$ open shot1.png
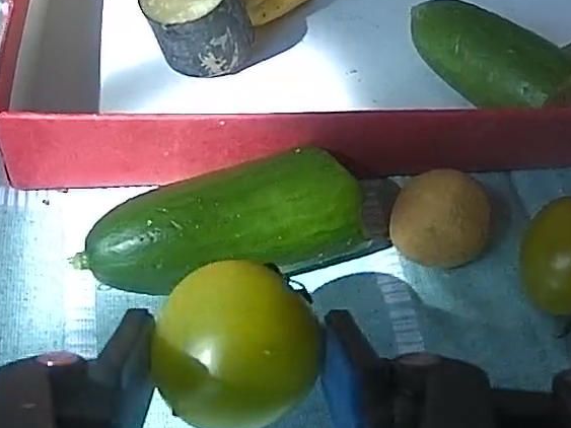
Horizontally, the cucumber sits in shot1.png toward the right.
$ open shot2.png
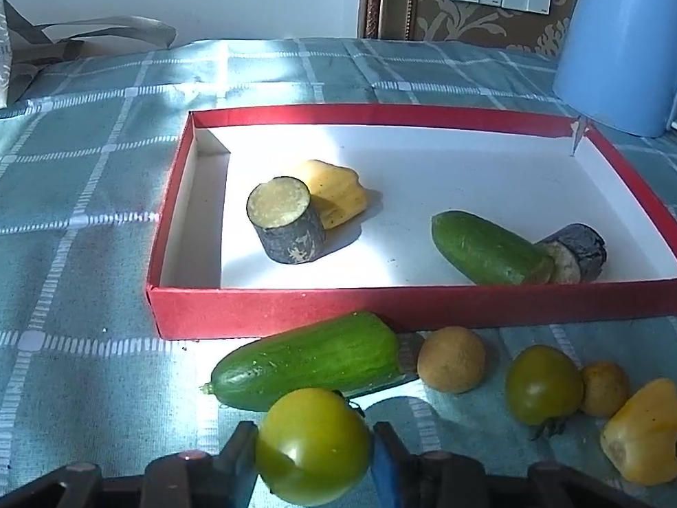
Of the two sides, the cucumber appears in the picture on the right.
